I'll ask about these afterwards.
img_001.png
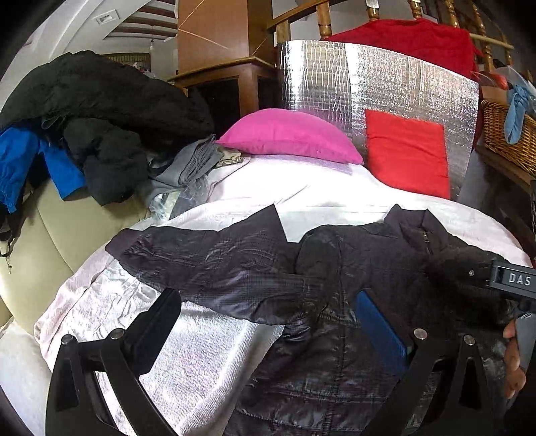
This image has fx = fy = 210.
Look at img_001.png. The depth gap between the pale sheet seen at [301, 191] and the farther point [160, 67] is 257.9 cm.
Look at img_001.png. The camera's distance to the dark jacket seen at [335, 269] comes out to 28.5 cm.
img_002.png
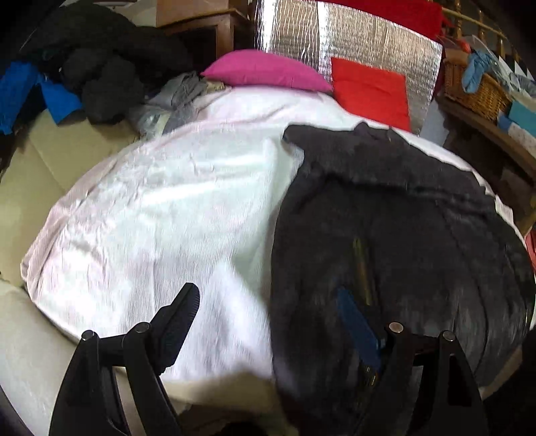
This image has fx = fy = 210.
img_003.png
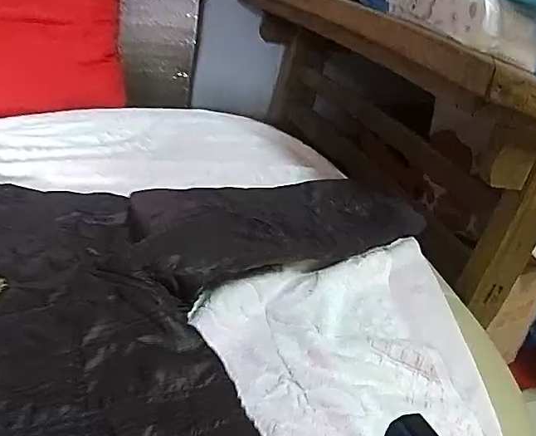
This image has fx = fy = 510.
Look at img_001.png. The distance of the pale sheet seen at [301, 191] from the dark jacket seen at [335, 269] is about 28.8 cm.
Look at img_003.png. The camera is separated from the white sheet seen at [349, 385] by 40.7 cm.
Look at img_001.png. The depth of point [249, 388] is 15.2 cm.
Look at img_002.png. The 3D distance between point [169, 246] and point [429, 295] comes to 29.5 cm.
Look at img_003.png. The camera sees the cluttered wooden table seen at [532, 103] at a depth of 49.5 cm.
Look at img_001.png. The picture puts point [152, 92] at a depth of 38.7 cm.
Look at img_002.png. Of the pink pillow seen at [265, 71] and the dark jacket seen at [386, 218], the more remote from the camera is the pink pillow.
